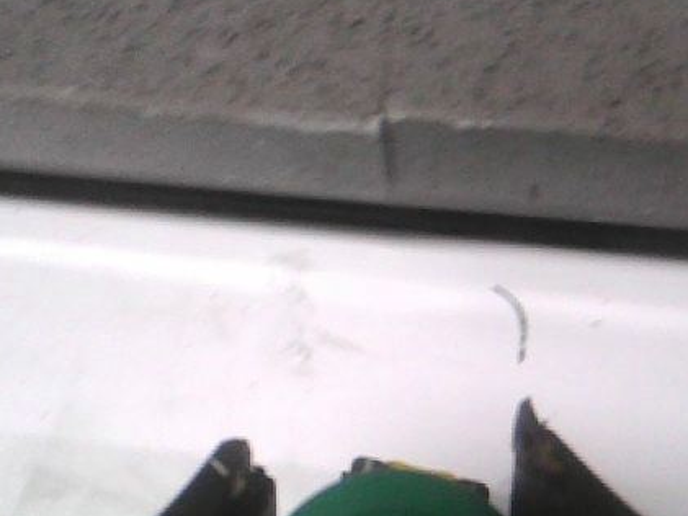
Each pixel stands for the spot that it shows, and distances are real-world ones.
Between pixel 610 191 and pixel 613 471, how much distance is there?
0.092 meters

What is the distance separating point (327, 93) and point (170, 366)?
12.1cm

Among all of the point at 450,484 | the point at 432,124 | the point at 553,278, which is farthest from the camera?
the point at 553,278

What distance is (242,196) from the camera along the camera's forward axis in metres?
0.286

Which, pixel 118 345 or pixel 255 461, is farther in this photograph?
pixel 118 345

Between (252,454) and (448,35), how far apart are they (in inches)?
4.79

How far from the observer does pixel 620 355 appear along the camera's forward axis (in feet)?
0.836

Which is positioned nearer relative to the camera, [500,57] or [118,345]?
[500,57]

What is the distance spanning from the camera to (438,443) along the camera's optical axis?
9.90 inches

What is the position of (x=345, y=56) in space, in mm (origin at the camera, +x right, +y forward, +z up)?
(0, 192, 48)

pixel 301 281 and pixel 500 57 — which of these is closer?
pixel 500 57

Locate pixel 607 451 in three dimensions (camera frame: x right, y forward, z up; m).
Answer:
(0.081, 0.245, -0.060)

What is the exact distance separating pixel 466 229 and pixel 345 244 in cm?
4.2

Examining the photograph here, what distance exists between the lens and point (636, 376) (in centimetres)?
25.2

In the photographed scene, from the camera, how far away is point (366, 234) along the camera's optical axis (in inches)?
10.92

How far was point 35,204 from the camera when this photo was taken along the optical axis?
11.58 inches

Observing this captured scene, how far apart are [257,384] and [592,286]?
0.377 feet

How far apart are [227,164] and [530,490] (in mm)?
140

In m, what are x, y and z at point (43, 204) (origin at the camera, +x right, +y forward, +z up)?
(-0.107, 0.294, 0.019)

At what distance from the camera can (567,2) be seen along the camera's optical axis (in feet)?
0.625

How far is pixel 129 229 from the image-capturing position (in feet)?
0.941

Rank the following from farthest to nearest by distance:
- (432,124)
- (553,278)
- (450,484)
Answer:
(553,278) > (432,124) > (450,484)

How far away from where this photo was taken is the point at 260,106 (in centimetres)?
19.0
